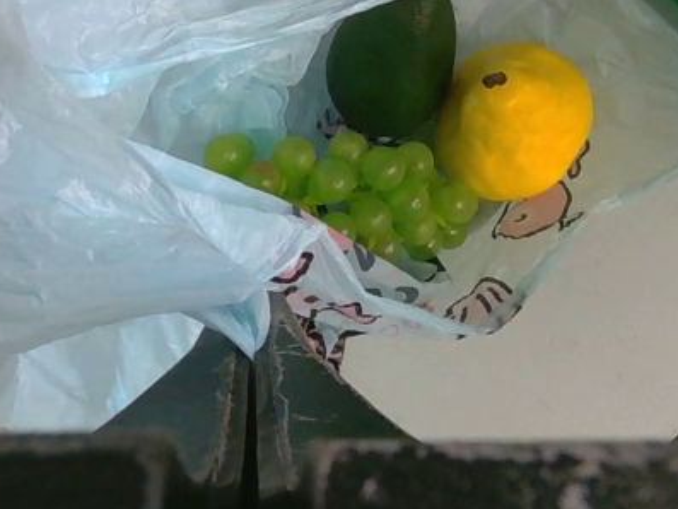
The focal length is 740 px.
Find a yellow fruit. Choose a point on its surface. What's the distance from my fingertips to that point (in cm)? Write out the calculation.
Where the fingertips would meet: at (256, 310), depth ≈ 14.9 cm
Yellow fruit: at (513, 128), depth ≈ 31.3 cm
Ahead = object depth - fingertip depth = 31.3 - 14.9 = 16.4 cm
Right of the fingertips ≈ 10.7 cm
Down from the fingertips ≈ -5.6 cm
Straight-line distance = √(ahead² + right² + down²) = √(16.4² + 10.7² + (-5.6)²) = 20.4 cm
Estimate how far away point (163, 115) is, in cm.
30.2
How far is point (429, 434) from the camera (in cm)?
35.1
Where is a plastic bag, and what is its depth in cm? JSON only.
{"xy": [156, 23], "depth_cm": 22.2}
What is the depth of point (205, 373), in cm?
10.0
